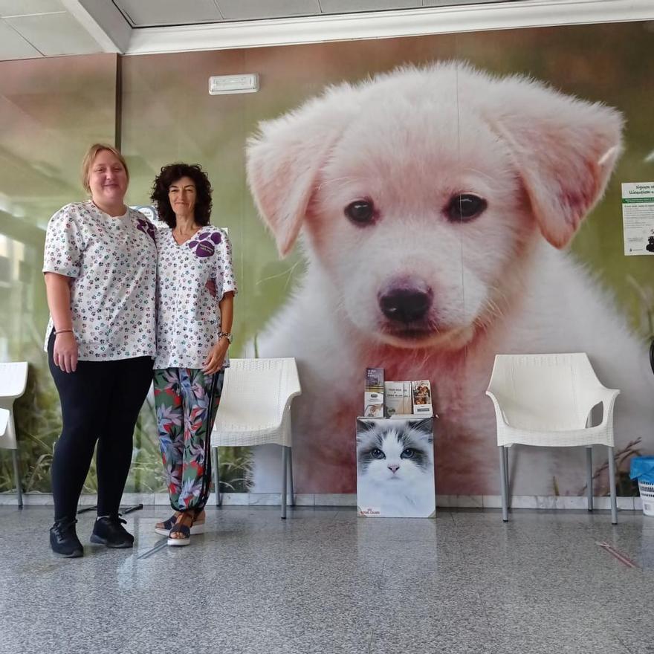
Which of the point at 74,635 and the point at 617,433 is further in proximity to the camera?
the point at 617,433

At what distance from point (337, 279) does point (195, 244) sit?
138 cm

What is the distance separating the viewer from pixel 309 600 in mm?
1664

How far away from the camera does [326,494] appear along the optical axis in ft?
11.7

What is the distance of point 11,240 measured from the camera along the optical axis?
3.97 m

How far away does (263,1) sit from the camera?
3.65 m

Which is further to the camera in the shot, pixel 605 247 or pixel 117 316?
pixel 605 247

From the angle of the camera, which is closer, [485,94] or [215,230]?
[215,230]

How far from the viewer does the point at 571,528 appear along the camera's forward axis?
2.77 m

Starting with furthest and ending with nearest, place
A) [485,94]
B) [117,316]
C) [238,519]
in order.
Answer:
[485,94] → [238,519] → [117,316]

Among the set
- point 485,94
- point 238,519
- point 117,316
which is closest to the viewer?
point 117,316

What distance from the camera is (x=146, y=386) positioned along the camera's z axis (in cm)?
236

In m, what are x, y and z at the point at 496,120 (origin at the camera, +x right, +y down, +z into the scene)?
(0.97, -1.18, 3.62)

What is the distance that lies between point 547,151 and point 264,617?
3.00 meters

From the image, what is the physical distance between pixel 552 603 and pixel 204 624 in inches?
34.5

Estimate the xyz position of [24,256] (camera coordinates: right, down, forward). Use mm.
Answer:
(-1885, -437, 3949)

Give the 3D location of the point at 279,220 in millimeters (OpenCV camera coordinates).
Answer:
(-282, -636, 3785)

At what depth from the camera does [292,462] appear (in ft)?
11.9

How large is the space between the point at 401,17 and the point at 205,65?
48.1 inches

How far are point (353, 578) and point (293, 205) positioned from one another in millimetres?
2397

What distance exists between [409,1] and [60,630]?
3530 mm

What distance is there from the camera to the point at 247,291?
3.78 metres

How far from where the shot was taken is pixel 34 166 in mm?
3982
